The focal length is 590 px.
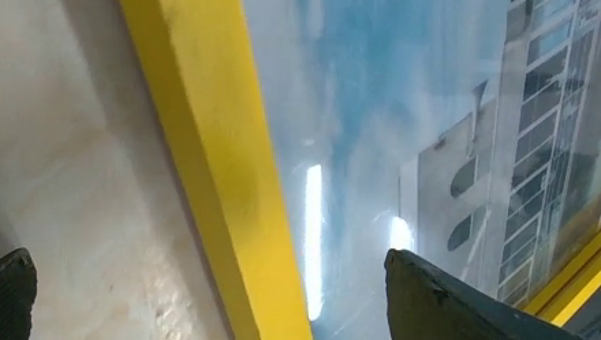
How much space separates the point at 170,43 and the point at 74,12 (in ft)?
0.083

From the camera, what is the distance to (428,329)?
12.3 centimetres

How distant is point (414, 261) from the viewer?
14.5 cm

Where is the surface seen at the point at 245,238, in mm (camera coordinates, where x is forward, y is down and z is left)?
(167, 19, 16)

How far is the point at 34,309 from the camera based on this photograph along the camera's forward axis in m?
0.153

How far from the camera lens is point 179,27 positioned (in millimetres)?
128

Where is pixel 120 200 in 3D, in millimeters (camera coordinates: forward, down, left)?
(160, 8, 51)

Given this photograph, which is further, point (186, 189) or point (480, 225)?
point (480, 225)

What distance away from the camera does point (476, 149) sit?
0.283 metres

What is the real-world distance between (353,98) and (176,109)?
0.084 metres

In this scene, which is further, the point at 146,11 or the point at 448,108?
the point at 448,108

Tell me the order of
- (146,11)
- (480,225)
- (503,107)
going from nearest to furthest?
(146,11) → (503,107) → (480,225)

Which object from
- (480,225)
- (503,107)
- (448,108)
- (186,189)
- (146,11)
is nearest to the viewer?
(146,11)

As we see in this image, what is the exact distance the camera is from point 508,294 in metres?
0.398

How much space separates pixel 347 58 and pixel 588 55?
0.588 ft

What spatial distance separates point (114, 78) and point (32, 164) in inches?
1.17

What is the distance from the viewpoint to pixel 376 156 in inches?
9.25

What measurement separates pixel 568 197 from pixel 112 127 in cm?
32.8

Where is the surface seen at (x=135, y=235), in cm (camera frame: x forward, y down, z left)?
(16.9, 1.9, 4.9)

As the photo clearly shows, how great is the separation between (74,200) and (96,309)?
0.039m

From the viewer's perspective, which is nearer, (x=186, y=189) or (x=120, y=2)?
(x=120, y=2)

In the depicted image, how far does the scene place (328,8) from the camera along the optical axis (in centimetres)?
18.6

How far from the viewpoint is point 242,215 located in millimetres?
163
